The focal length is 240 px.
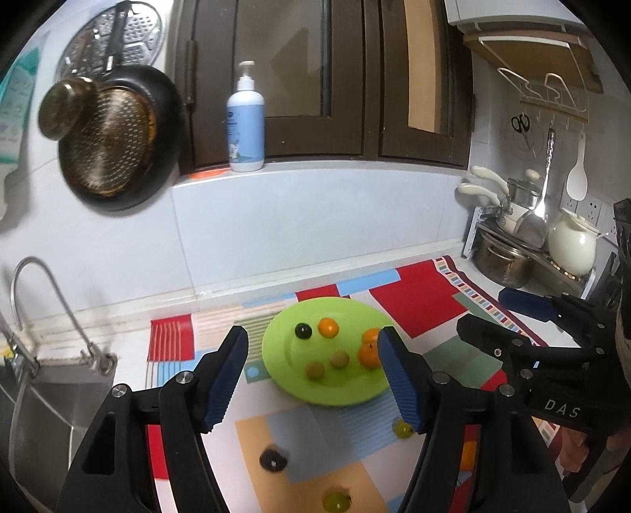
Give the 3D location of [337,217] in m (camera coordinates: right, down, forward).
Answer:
(0.046, -0.094, 0.441)

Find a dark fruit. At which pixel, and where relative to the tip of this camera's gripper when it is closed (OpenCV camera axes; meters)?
(272, 458), offset (-0.043, 0.169, 0.068)

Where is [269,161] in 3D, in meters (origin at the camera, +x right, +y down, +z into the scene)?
(-0.078, -0.190, 0.402)

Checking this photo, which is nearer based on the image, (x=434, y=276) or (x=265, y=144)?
(x=265, y=144)

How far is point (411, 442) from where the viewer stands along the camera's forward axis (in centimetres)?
22.5

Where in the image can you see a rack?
(544, 264)

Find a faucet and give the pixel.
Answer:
(99, 361)

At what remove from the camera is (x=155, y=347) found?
33.1 cm

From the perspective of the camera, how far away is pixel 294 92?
1.212 ft

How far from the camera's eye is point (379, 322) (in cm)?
39.5

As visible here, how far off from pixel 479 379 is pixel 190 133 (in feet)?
2.056

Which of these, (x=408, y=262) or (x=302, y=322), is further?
(x=408, y=262)

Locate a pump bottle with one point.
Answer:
(245,122)

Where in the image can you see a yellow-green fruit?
(336, 500)

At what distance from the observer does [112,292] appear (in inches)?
13.28

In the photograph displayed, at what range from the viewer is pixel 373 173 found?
41.8cm

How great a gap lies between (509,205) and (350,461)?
658 mm

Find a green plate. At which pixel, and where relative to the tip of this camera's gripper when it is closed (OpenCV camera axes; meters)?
(284, 339), offset (-0.044, 0.078, 0.236)

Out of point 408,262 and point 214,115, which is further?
point 408,262

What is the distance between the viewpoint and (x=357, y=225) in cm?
46.8

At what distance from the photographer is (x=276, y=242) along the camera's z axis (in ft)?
1.386

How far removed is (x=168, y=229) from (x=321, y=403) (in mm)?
340

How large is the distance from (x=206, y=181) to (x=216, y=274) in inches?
6.49
